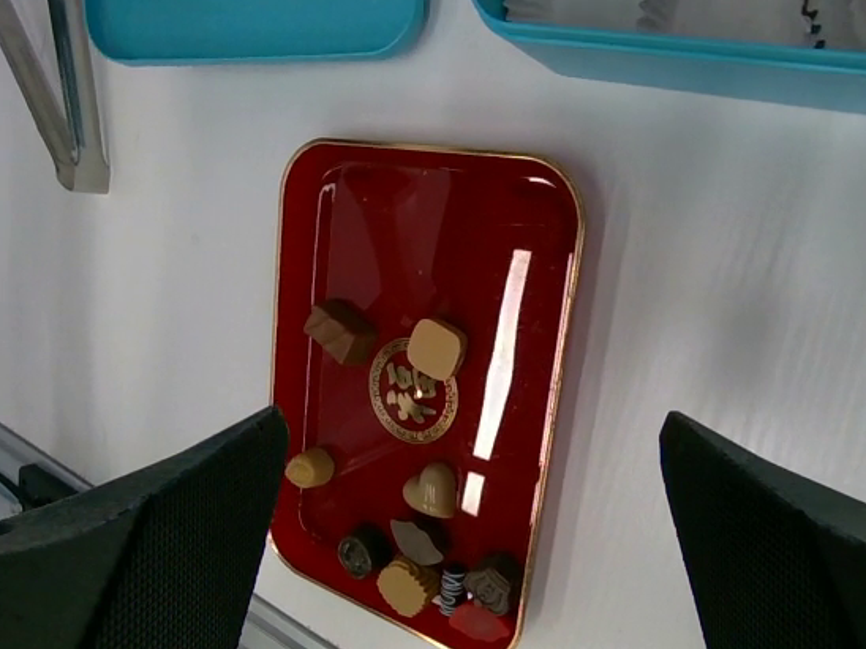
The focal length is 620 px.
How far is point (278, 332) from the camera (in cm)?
33.6
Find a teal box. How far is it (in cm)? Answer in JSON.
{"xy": [716, 49], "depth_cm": 18.1}
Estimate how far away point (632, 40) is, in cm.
19.1
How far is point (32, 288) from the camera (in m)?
0.496
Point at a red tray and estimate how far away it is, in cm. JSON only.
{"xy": [528, 289], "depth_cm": 27.8}
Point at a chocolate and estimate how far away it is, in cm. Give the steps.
Position in the image: (438, 348)
Edges: (423, 374), (448, 324)
Apparent size = √((448 − 423)² + (374 − 324)²) = 56 px
Actual size ≈ 2.8 cm
Depth = focal length × actual size ÷ apparent size = 620 × 2.8 ÷ 56 = 31.0 cm
